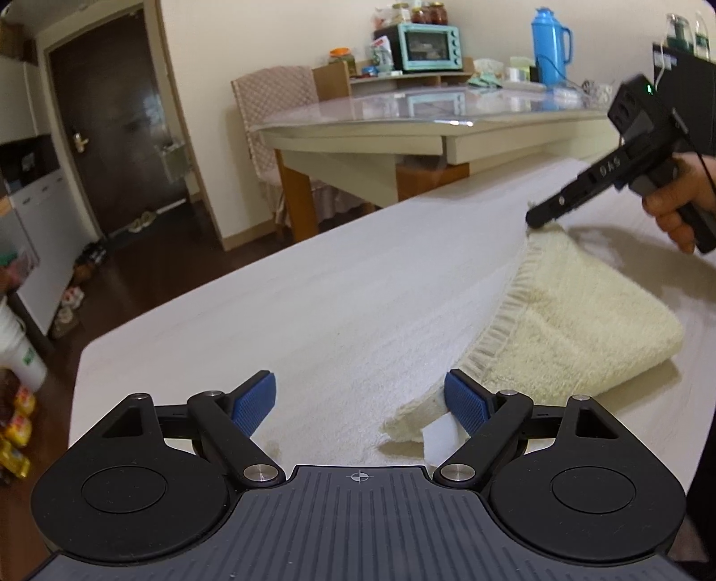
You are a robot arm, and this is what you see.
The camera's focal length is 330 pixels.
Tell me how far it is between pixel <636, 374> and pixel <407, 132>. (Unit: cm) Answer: 38.9 cm
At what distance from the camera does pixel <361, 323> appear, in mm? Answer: 237 mm
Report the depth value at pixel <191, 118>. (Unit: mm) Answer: 1373 mm
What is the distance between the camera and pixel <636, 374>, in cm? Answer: 14.1 cm
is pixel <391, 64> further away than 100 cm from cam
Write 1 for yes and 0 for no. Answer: 1
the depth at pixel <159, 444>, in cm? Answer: 6.5 cm
